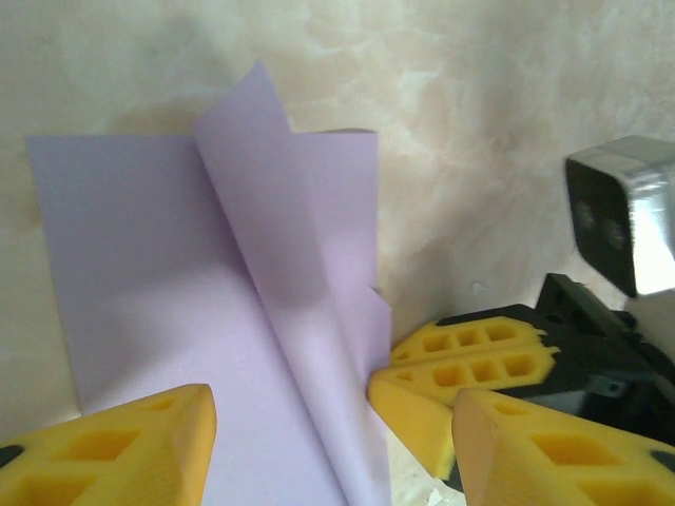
Input: Could you estimate how far pixel (x=468, y=237) is from the camera?
Output: 0.188 metres
Input: Could you estimate how far pixel (x=195, y=400) is from the camera?
Output: 0.083 metres
Input: Could you estimate how far the paper seen at (x=211, y=316) is from the camera?
Output: 0.113 metres
